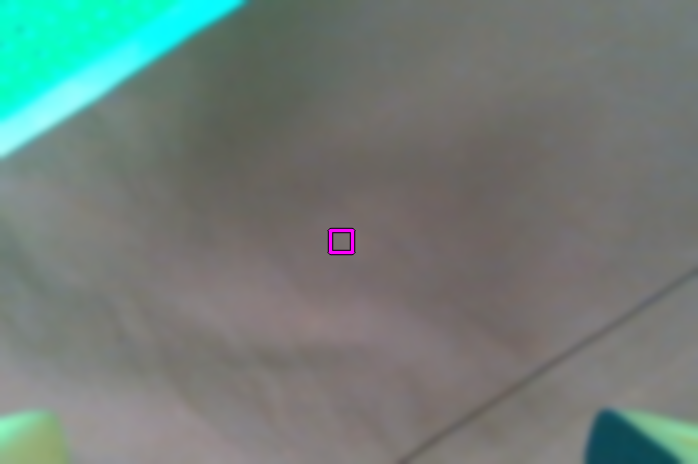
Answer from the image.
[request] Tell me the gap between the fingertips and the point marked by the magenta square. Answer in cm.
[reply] 8.4 centimetres
